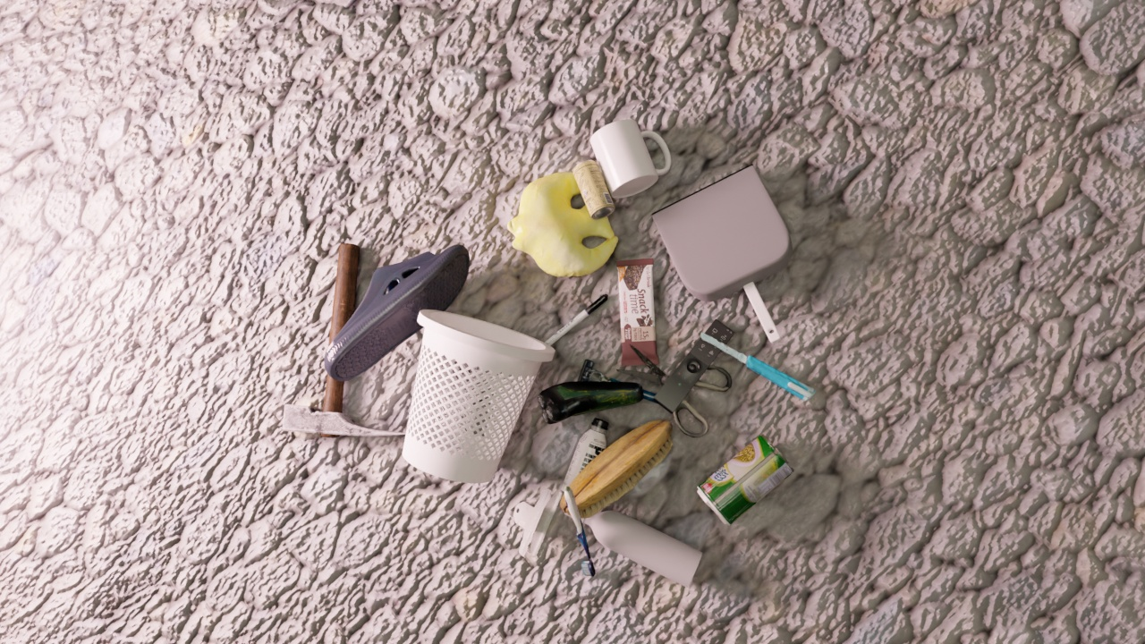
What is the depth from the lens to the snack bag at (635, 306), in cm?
120.4
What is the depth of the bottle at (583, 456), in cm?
117.5
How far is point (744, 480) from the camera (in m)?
1.09
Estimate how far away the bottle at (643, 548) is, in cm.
114.6
